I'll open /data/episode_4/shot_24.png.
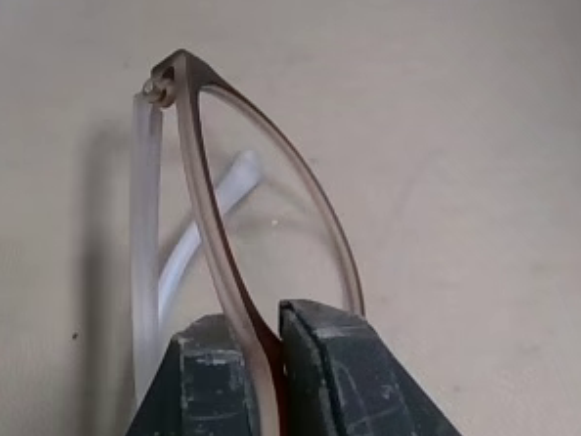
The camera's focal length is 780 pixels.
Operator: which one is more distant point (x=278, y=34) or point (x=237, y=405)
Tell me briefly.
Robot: Farther: point (x=278, y=34)
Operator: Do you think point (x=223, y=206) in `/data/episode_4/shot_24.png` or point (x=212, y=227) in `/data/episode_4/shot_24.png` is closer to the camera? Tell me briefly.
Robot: Point (x=212, y=227) in `/data/episode_4/shot_24.png`.
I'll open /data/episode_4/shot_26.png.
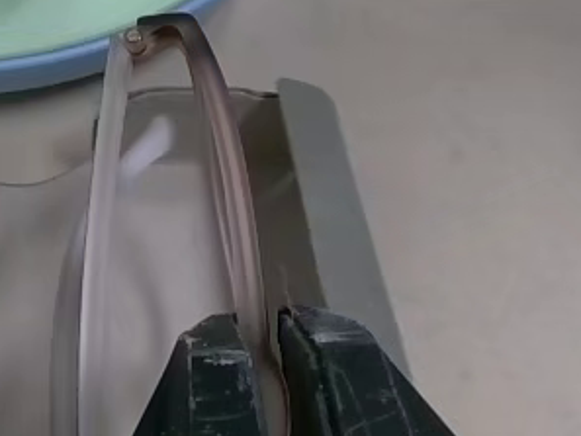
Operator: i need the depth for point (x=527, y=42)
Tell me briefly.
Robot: About 9.1 inches from the camera.
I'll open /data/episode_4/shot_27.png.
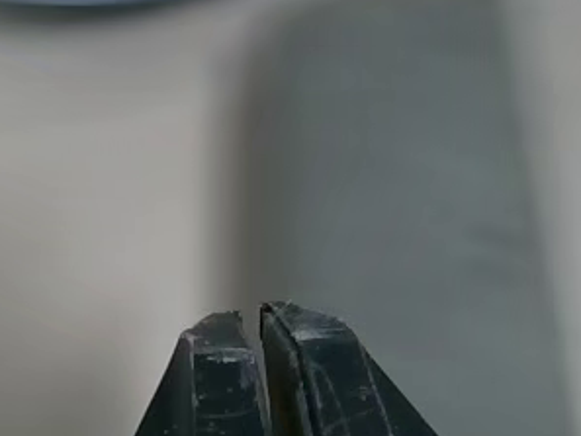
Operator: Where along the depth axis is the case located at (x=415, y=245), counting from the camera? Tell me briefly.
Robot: Maybe 6.7 inches.
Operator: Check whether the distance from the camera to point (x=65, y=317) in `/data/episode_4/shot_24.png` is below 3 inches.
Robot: no
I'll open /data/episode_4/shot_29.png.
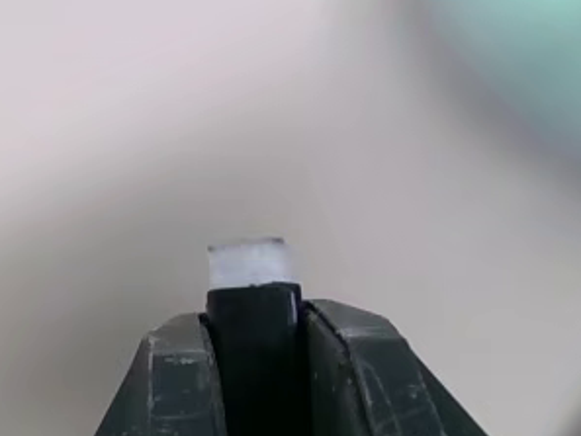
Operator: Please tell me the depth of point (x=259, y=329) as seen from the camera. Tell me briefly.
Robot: Around 3.8 inches.
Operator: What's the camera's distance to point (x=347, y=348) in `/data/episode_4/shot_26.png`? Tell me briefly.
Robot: About 3.2 inches from the camera.
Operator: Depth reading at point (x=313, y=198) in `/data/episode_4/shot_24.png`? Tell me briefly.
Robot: About 5.7 inches.
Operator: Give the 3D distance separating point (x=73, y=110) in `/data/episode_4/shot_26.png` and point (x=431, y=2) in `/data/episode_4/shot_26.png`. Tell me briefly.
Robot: My estimate is 4.3 inches.
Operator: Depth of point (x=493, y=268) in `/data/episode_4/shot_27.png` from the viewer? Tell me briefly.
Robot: About 6.6 inches.
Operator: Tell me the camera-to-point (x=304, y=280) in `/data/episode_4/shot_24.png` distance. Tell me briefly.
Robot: Roughly 5.4 inches.
